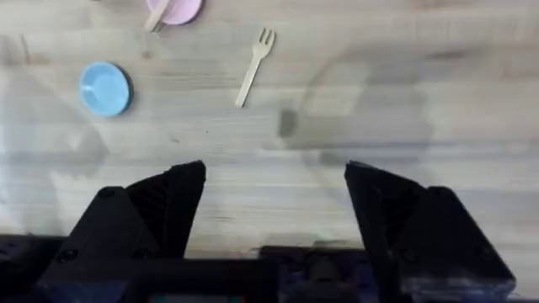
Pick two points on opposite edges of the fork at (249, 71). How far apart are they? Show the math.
True size: about 10.5 cm
Edge pixels: (235, 100), (270, 30)
Size in pixels = sqrt((270 - 235)^2 + (100 - 30)^2) = 78 px
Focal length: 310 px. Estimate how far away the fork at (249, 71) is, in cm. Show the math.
Depth = focal length * true size / size in pixels = 310 * 10.5 / 78 = 41.7 cm
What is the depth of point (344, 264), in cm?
44.5
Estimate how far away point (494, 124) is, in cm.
39.3
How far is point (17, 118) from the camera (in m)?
0.503
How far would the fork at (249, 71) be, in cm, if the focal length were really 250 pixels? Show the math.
Depth = focal length * true size / size in pixels = 250 * 10.5 / 78 = 33.7 cm
